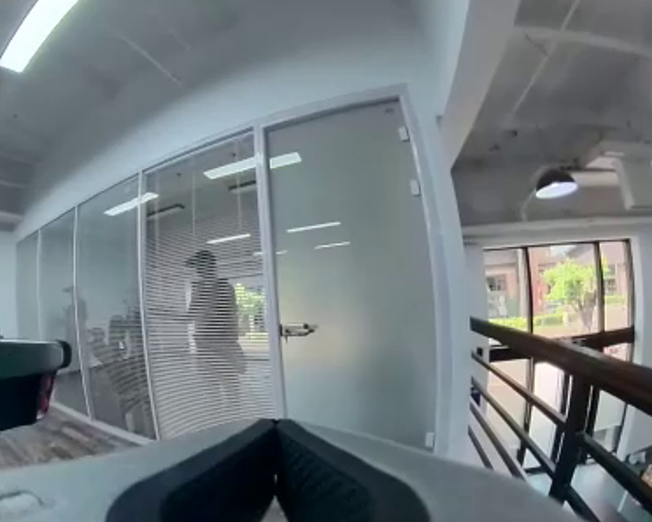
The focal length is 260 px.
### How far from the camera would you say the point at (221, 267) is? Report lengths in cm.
Around 152.9 cm.

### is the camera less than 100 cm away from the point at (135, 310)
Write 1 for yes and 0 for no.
0

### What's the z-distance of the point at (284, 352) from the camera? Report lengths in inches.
Maybe 56.3 in.

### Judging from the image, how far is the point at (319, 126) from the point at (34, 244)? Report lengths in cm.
Around 370.2 cm, point to point.

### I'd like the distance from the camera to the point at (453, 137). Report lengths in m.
I'd say 1.556 m.

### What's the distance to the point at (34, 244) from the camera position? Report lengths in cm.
Somewhere near 215.4 cm.

